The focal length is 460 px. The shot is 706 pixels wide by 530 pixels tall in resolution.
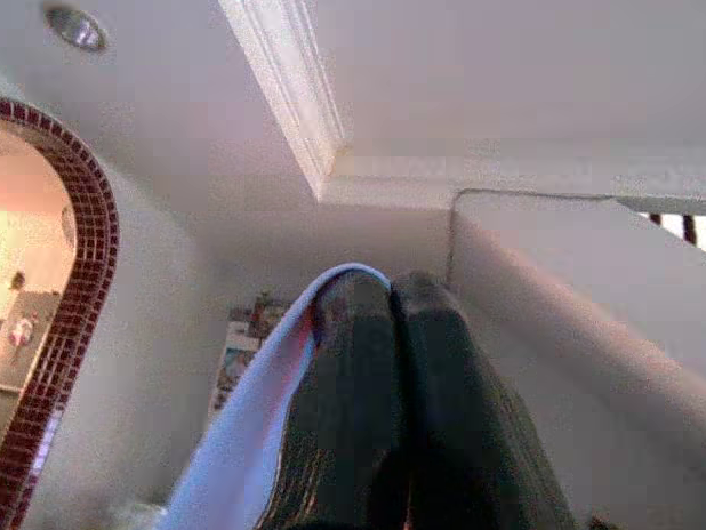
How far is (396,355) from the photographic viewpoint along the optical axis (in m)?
0.067

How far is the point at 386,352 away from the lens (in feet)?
0.216

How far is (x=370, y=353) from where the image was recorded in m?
0.065

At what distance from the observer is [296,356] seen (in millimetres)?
95

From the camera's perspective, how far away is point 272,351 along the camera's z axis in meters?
0.094

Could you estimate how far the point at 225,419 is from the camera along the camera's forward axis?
0.084m

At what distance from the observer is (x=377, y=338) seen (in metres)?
0.068
